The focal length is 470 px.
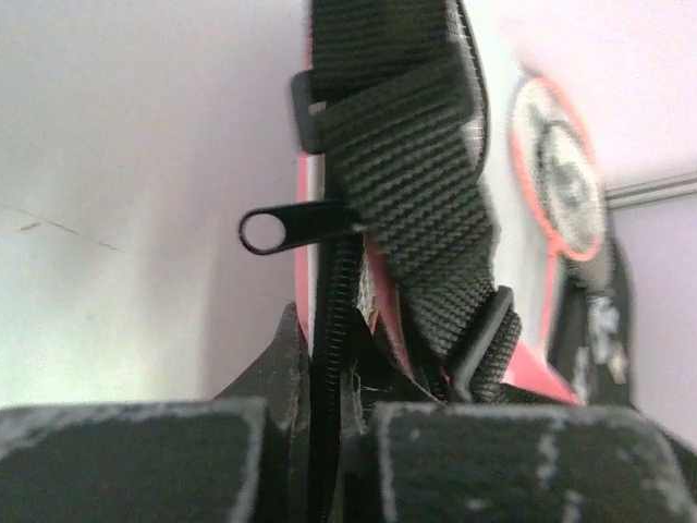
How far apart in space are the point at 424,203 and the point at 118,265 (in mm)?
124

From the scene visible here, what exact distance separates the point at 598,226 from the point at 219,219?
0.564 metres

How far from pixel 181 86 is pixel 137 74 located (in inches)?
0.75

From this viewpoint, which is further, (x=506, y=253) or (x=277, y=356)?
(x=506, y=253)

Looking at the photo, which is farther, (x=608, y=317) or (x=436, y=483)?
(x=608, y=317)

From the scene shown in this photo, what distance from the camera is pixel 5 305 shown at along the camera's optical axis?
0.138 m

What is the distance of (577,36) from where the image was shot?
548 mm

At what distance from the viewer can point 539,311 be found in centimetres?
47.8

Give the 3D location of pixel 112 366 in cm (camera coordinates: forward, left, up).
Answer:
(15.9, 8.1, -3.6)

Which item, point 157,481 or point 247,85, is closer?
point 157,481

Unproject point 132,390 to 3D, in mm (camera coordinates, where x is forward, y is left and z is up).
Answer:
(163, 76, -46)

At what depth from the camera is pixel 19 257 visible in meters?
0.142

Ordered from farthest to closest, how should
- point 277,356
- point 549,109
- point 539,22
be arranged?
point 549,109
point 539,22
point 277,356

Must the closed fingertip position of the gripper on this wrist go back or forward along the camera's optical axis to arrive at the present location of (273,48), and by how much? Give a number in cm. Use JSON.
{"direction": "forward", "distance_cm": 9.2}

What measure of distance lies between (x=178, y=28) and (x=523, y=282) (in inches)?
14.66

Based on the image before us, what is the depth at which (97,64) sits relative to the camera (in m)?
0.170

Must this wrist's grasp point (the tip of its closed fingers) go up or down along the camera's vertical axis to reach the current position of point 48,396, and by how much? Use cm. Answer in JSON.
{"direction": "down", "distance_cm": 2.4}

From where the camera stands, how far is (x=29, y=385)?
14.0cm

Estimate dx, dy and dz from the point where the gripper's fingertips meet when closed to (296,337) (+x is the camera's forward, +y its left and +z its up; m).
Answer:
(-0.038, 0.006, 0.000)

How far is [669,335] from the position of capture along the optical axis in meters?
0.718

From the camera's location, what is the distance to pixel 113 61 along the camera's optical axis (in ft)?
0.574

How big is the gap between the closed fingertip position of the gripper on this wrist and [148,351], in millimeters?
72

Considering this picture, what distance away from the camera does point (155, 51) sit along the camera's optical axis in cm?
18.9

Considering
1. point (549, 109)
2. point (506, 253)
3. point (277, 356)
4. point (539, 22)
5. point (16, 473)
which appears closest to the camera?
point (16, 473)

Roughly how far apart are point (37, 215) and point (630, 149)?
800mm

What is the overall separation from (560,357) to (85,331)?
46.1 cm

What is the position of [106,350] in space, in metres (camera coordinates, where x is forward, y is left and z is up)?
(0.158, 0.083, -0.030)
